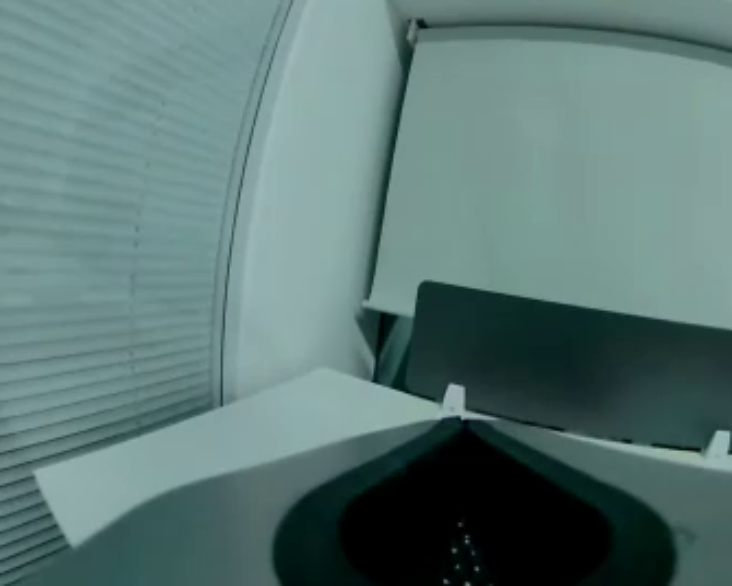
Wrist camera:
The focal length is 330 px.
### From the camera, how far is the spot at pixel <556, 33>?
60 cm

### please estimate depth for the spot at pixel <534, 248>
68 cm

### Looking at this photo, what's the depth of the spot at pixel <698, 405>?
38 cm

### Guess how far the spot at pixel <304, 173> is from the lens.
66 cm

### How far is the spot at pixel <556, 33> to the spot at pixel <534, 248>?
58 cm

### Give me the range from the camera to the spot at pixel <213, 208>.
53 cm

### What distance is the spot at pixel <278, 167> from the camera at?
60 cm

